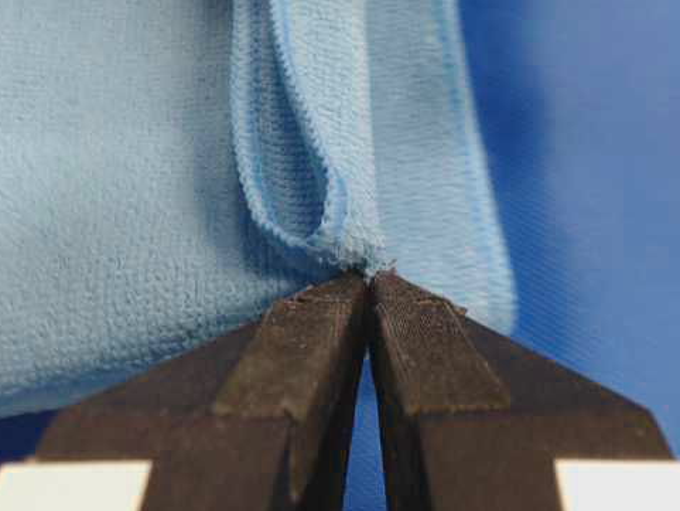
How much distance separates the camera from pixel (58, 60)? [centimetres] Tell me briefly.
Pixel (58, 60) appears at a camera distance of 20.8cm.

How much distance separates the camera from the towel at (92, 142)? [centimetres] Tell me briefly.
The towel at (92, 142) appears at a camera distance of 19.6cm.

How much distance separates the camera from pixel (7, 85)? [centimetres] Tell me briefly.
Pixel (7, 85) appears at a camera distance of 20.5cm.

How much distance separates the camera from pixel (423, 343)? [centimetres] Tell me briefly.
Pixel (423, 343) appears at a camera distance of 11.9cm.

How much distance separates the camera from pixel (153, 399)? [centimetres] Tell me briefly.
Pixel (153, 399) appears at a camera distance of 9.6cm.

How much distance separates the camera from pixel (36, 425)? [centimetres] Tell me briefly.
Pixel (36, 425) appears at a camera distance of 19.7cm.

